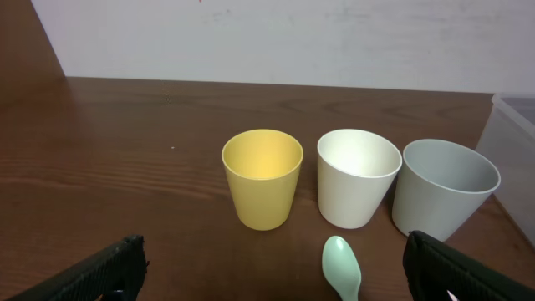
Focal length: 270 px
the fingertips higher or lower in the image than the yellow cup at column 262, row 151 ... lower
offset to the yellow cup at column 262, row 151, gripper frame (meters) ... left by 0.007; down by 0.057; forward by 0.192
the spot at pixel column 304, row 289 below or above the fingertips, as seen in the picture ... below
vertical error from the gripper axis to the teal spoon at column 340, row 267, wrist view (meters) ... down by 0.125
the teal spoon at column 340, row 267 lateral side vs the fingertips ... right
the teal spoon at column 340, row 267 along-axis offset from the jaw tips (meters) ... 0.098
